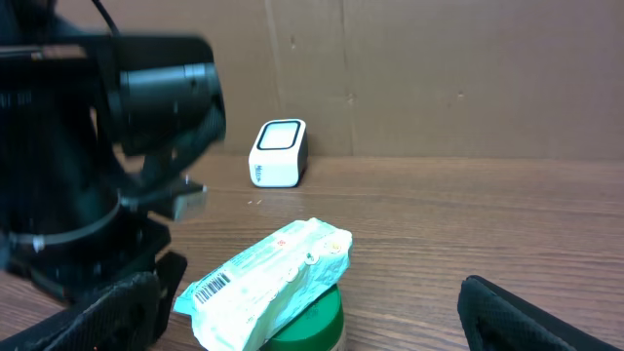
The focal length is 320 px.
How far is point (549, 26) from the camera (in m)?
0.46
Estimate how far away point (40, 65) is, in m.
0.14
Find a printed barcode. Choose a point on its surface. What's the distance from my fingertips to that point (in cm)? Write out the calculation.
Where the fingertips would meet: pixel (308, 290), depth ≈ 9.5 cm
Printed barcode: pixel (217, 283), depth ≈ 19.3 cm
Forward = object depth - fingertip depth = 19.3 - 9.5 = 9.8 cm
Right of the fingertips ≈ -5.6 cm
Down from the fingertips ≈ 3.2 cm
Straight-line distance = sqrt(forward^2 + right^2 + down^2) = sqrt(9.8^2 + (-5.6)^2 + 3.2^2) = 11.7 cm
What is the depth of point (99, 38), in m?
0.15
